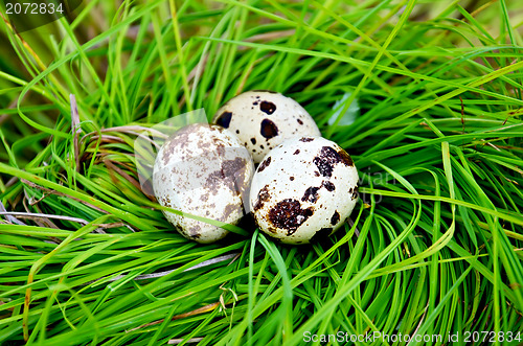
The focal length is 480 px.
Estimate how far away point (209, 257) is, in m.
0.119
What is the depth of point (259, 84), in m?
0.155
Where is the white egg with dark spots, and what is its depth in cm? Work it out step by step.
Location: (203, 179)
Edges: (202, 241), (203, 124)
Size in the image = √((203 − 202)² + (241 − 124)²) = 117 px
Physical size ≈ 3.0 cm
Depth = focal length × physical size / size in the image = 480 × 3.0 / 117 = 12.3 cm
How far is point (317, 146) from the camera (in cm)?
12.0
